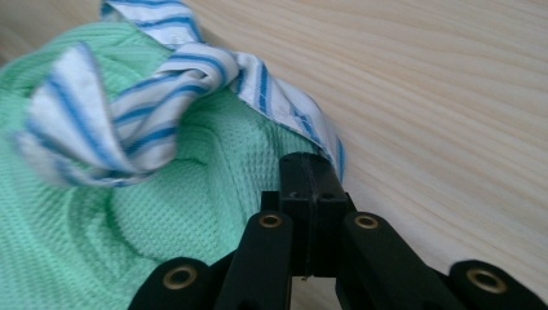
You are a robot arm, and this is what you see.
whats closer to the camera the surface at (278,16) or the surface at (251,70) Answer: The surface at (251,70)
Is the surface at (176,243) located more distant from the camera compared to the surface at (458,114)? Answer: No
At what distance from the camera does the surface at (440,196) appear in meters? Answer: Approximately 0.11 m
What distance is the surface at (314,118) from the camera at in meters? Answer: Approximately 0.10 m
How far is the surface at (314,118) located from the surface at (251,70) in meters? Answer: Approximately 0.03 m
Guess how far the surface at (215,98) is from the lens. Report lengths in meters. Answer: Approximately 0.11 m
